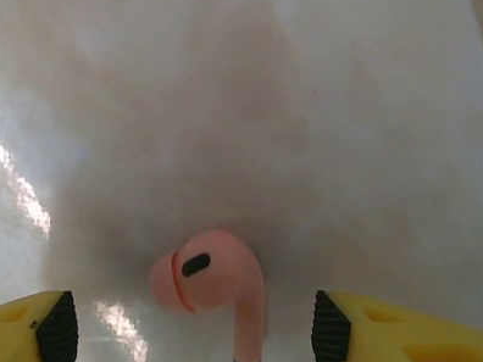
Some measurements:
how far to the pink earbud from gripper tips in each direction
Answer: 0.004 metres to the right, then 0.005 metres up, then 0.006 metres forward
